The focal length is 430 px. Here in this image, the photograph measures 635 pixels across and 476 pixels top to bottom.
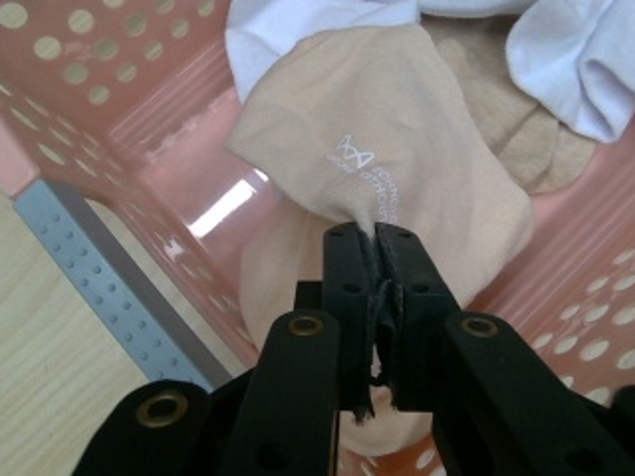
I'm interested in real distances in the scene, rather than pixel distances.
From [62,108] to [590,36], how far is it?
217 millimetres

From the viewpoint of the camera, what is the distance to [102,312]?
0.345 feet

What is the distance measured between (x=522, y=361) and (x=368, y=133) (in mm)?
81

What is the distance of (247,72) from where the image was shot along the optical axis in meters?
0.172

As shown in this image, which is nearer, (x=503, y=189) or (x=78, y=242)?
(x=78, y=242)

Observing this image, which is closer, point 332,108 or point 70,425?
point 332,108

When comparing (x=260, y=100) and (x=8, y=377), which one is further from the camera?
(x=8, y=377)

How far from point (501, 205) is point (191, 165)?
132mm

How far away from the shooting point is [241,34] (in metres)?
0.179

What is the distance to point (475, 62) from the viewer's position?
0.582 feet

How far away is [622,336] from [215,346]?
0.480ft

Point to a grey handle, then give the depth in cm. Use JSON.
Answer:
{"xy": [108, 288], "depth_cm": 10.6}

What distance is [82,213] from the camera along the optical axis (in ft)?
0.379

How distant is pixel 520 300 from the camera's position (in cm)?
17.6

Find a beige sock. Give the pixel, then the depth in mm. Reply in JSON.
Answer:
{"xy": [376, 139], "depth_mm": 125}

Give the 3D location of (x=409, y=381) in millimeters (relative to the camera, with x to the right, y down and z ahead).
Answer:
(17, 27, 80)

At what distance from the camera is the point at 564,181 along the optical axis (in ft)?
0.585

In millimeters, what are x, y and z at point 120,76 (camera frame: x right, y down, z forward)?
(-83, -68, 182)

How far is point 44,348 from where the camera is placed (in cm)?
18.8
